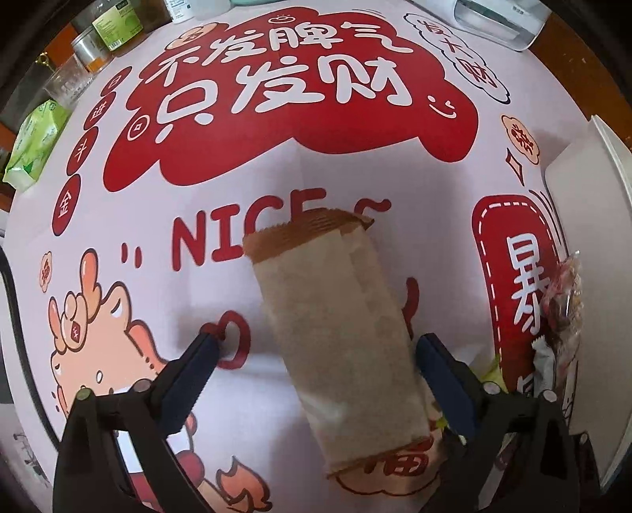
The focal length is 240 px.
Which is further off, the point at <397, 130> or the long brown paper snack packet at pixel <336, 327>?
point at <397, 130>
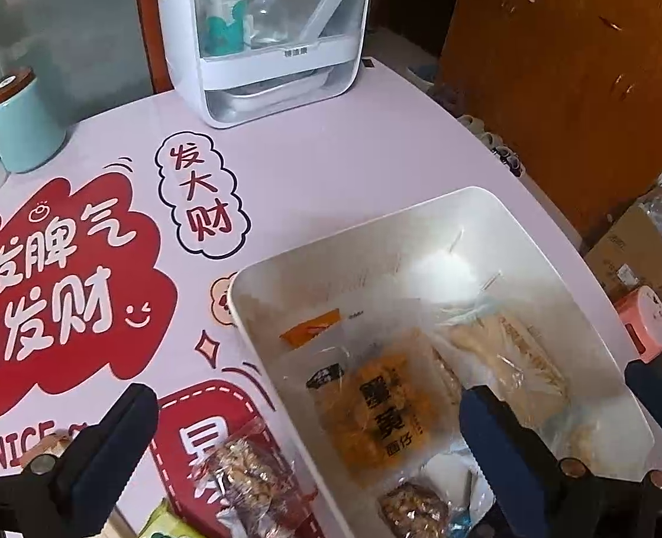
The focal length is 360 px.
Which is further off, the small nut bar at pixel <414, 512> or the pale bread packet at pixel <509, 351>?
pale bread packet
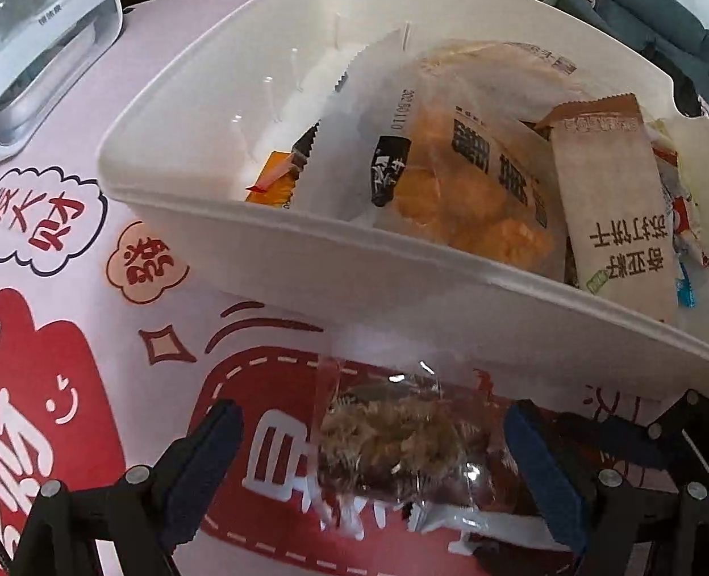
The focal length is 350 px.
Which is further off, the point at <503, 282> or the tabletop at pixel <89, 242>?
tabletop at pixel <89, 242>
